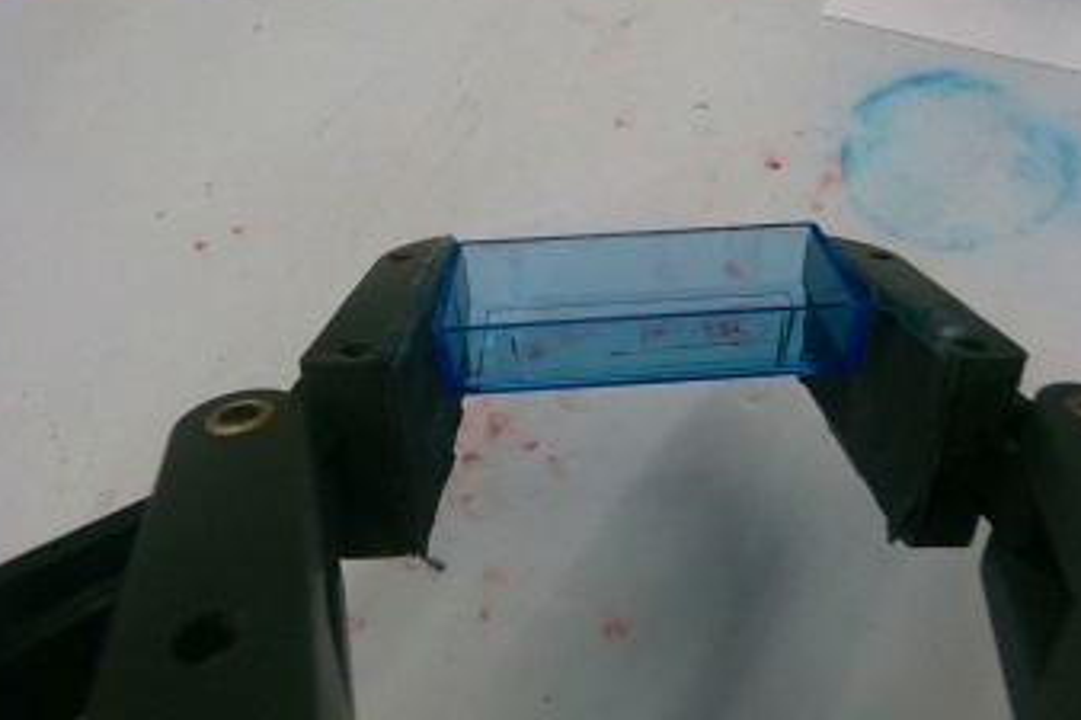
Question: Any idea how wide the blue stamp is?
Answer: That'd be about 4.6 centimetres.

